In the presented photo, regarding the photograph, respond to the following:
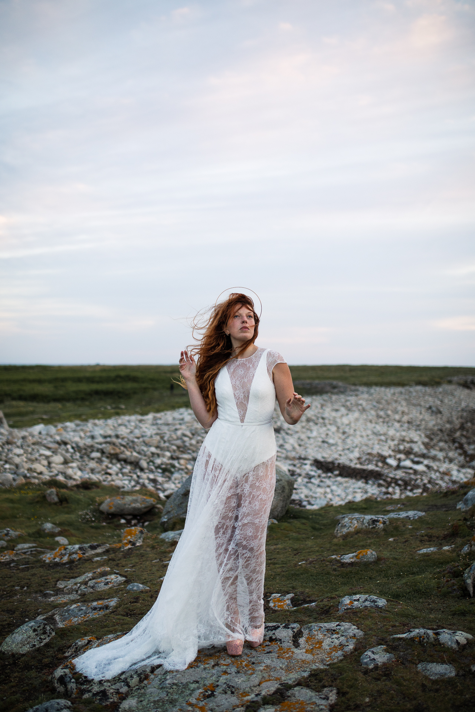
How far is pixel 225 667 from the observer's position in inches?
138

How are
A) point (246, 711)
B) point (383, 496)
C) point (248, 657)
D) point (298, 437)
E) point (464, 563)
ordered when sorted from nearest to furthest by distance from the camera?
point (246, 711), point (248, 657), point (464, 563), point (383, 496), point (298, 437)

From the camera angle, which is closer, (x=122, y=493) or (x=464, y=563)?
(x=464, y=563)

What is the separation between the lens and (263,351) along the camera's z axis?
432 centimetres

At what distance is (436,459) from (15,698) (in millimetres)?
17449

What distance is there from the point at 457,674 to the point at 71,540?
22.1 feet

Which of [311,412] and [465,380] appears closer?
[311,412]

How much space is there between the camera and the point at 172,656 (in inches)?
143

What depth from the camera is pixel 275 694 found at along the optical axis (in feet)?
10.0

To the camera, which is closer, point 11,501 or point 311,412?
point 11,501

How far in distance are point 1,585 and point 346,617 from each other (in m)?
4.56

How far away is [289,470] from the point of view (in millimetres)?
13914

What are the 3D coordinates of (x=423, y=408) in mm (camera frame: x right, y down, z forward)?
(10962, 3121, 26672)

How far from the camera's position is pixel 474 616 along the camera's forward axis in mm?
3775

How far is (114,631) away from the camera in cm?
419

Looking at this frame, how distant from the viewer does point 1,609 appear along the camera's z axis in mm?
5168

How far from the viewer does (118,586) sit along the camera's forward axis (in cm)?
564

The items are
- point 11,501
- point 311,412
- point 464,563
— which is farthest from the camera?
point 311,412

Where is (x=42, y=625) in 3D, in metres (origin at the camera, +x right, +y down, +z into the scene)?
(-1.85, 2.56, 4.30)

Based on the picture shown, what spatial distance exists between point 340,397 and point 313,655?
2468 cm

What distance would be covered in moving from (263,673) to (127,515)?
6499 mm

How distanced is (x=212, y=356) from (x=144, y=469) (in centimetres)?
898

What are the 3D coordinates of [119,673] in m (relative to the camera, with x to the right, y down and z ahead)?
(-0.91, 2.45, 3.49)
